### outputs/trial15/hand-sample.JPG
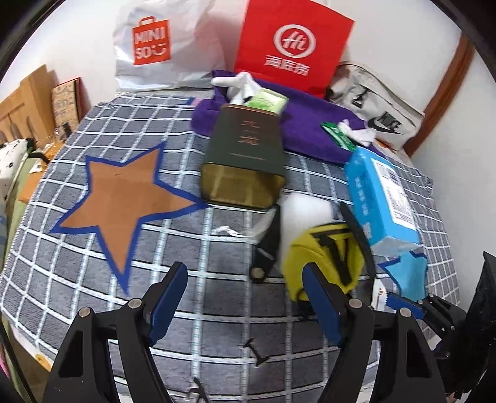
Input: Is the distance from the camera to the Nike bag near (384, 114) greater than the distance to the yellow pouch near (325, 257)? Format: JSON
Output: {"estimate": true}
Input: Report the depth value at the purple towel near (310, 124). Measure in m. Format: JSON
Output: {"estimate_m": 0.346}
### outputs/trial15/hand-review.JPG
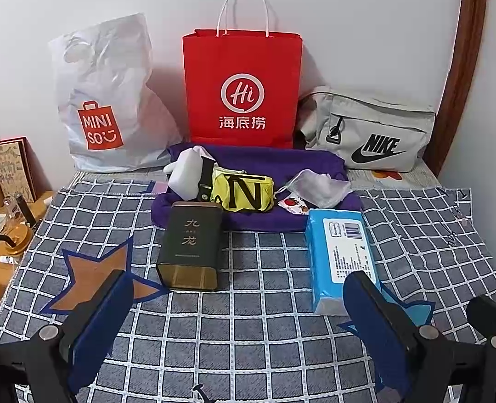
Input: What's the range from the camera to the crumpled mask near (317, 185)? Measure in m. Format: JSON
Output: {"estimate_m": 0.545}
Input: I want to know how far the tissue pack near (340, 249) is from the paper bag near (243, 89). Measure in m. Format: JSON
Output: {"estimate_m": 0.354}
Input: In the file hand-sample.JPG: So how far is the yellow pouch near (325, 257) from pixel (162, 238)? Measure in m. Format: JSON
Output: {"estimate_m": 0.151}
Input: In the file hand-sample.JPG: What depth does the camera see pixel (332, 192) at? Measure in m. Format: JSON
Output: {"estimate_m": 0.260}
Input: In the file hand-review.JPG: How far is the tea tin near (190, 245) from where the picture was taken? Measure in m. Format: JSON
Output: {"estimate_m": 0.364}
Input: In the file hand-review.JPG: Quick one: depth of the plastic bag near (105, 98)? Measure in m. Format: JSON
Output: {"estimate_m": 0.433}
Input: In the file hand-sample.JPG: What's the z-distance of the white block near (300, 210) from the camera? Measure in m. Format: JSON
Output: {"estimate_m": 0.179}
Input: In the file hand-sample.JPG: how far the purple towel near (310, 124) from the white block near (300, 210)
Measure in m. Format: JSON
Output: {"estimate_m": 0.262}
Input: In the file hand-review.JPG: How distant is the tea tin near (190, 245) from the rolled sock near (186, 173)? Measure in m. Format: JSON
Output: {"estimate_m": 0.152}
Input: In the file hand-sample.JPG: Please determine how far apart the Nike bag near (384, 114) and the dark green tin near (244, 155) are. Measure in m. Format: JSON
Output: {"estimate_m": 0.471}
